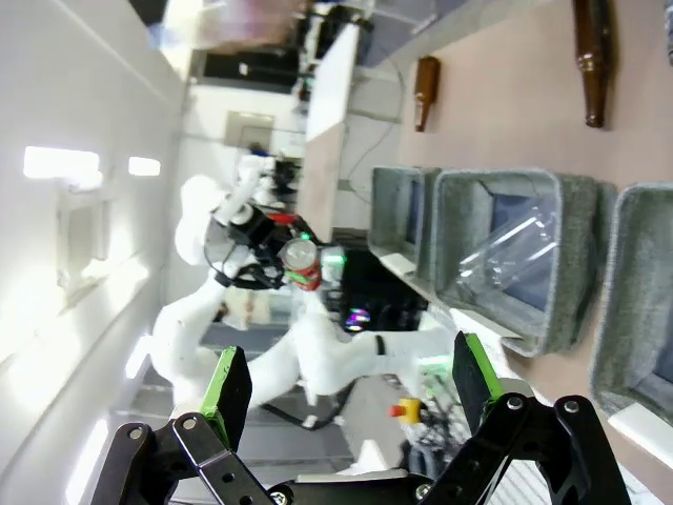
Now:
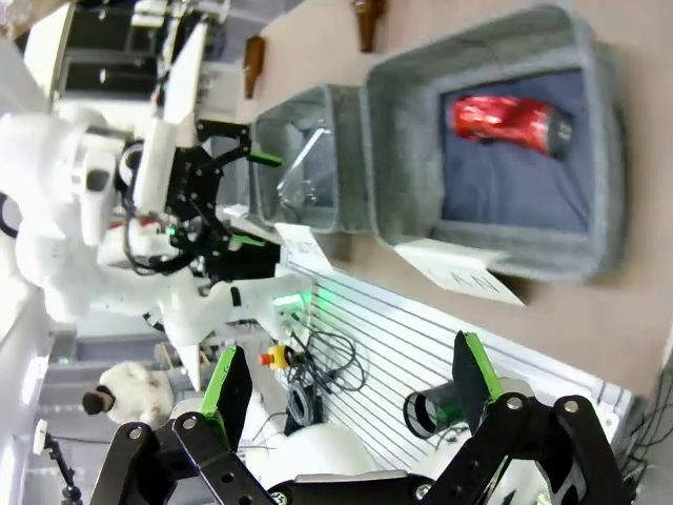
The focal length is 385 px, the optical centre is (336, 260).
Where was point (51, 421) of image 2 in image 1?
[150, 394]
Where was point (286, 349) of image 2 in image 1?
[421, 406]
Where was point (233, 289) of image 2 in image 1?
[377, 338]
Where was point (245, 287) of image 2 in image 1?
[391, 340]
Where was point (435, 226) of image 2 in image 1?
[644, 379]
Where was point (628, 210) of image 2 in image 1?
out of view
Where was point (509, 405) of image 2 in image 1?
on the gripper
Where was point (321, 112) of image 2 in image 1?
[526, 186]
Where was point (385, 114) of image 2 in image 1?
[630, 240]
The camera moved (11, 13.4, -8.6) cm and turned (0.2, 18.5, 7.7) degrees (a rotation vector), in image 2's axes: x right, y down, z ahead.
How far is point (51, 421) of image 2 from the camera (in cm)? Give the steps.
In image 1: (150, 394)
Lens distortion: too large to triangulate
Depth by eye: about 299.8 cm
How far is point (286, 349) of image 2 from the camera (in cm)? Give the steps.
In image 1: (421, 406)
Lens distortion: too large to triangulate
Depth by eye: about 114.2 cm
